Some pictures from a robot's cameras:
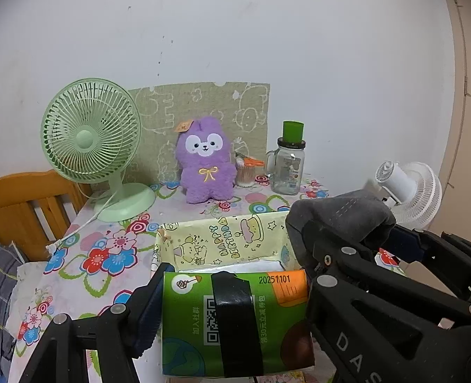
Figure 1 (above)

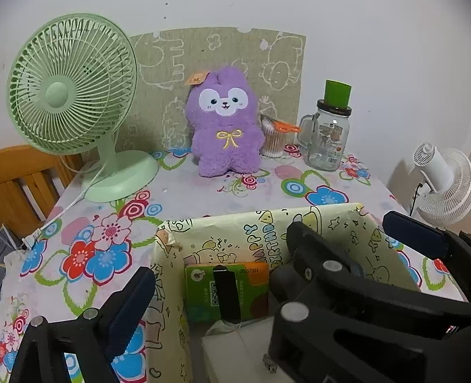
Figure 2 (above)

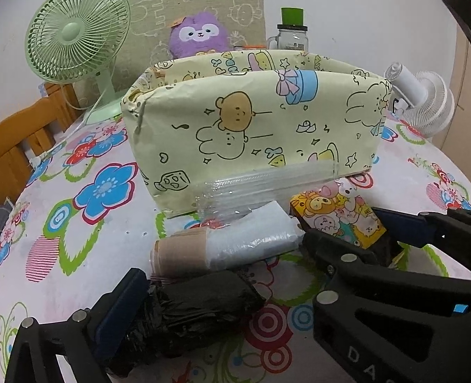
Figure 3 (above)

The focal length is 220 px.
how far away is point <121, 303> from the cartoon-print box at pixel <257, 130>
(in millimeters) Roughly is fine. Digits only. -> 114
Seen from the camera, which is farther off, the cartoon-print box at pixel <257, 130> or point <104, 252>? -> point <104, 252>
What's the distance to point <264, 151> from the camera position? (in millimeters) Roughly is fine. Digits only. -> 136
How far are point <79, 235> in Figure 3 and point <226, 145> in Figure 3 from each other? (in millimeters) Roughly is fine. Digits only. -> 158
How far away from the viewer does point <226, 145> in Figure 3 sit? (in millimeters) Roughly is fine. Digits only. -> 126
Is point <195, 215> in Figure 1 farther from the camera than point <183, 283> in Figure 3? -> yes
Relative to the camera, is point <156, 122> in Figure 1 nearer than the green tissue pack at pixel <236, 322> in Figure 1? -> no
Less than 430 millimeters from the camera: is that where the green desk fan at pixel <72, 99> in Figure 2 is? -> yes
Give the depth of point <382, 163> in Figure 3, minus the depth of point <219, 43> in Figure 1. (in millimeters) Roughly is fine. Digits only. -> -271
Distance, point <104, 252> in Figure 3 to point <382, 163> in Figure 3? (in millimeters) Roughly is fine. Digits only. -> 288
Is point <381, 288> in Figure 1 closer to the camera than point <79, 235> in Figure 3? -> yes
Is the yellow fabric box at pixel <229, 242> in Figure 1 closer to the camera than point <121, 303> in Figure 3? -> no
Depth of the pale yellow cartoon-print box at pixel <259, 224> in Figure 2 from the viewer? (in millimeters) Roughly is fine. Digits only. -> 176
